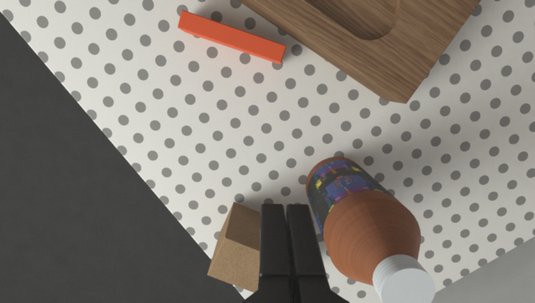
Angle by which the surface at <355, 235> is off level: 59°
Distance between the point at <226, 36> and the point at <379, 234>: 20 cm
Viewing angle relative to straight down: 13°
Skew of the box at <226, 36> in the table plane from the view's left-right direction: 18°
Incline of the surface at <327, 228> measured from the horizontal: 90°
